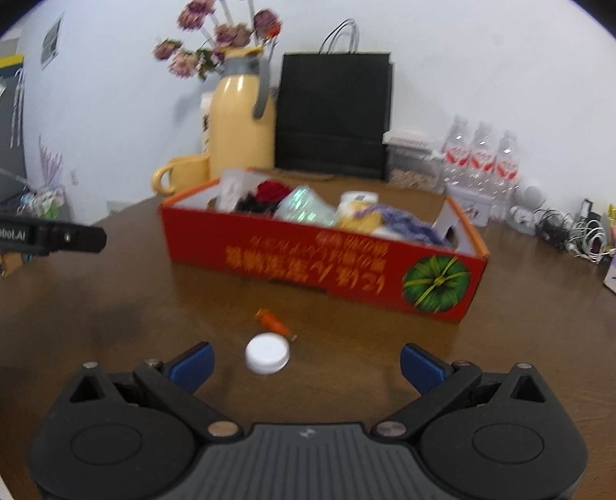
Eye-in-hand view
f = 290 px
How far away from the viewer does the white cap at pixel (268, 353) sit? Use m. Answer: Around 0.191 meters.
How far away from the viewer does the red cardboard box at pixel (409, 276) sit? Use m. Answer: Around 0.232 meters.
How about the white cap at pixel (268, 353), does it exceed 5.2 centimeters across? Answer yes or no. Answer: no
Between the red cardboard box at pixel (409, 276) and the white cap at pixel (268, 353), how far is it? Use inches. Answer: The distance is about 5.2 inches.
